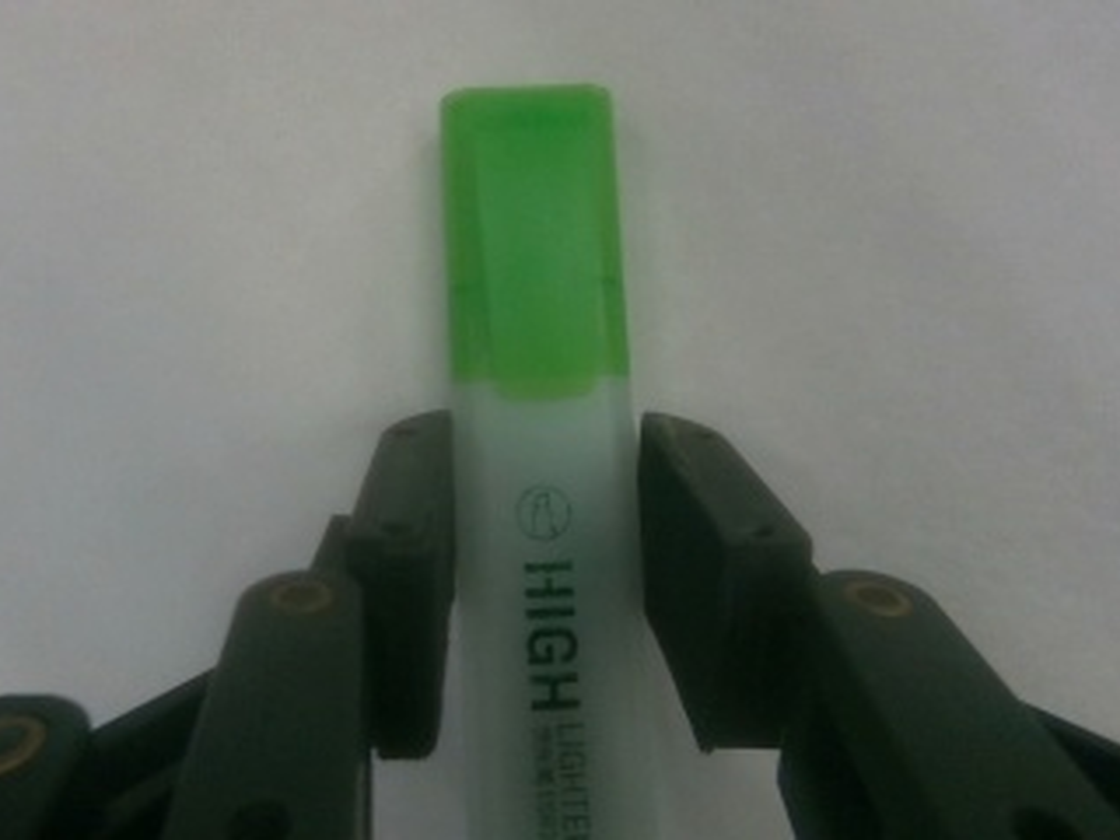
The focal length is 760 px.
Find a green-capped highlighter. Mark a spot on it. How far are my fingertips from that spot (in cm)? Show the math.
Where the fingertips would meet: at (538, 464), depth ~ 11.2 cm
Green-capped highlighter: at (544, 414), depth ~ 8.1 cm
Ahead = object depth - fingertip depth = 8.1 - 11.2 = -3.1 cm
Right of the fingertips ~ -0.2 cm
Down from the fingertips ~ -0.7 cm
Straight-line distance = sqrt(ahead**2 + right**2 + down**2) = sqrt((-3.1)**2 + (-0.2)**2 + (-0.7)**2) = 3.2 cm
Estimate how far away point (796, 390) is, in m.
0.113
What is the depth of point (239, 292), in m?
0.113
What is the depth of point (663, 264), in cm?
11.4
